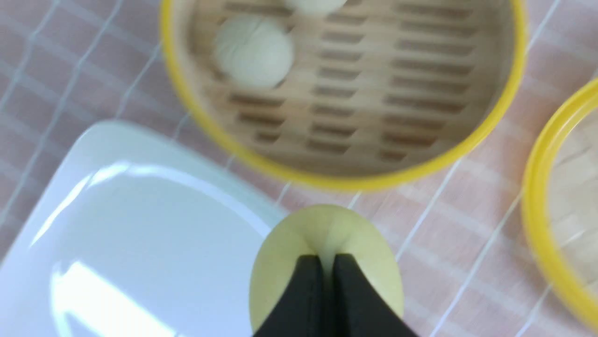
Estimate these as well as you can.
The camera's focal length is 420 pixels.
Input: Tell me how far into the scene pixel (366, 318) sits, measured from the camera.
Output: 8.2 cm
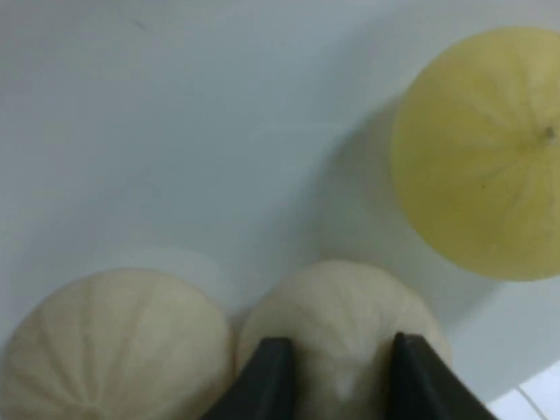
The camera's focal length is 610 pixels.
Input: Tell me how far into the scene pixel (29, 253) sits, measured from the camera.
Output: 14.7 cm
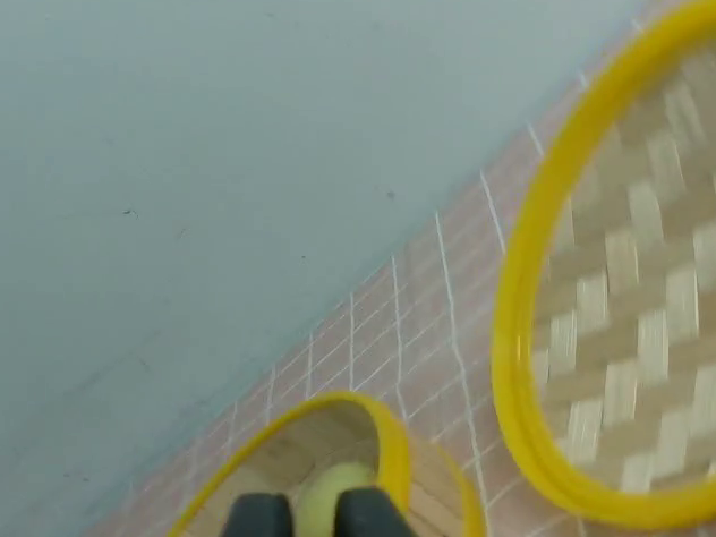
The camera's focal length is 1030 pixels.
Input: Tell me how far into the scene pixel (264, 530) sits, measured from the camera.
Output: 10.1 cm
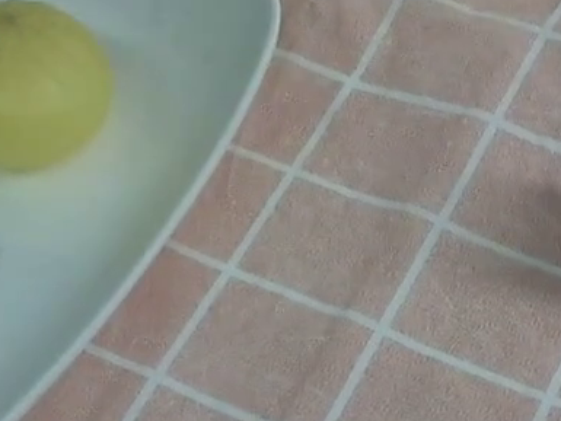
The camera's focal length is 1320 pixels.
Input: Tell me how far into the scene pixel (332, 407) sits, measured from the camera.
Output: 34.5 cm
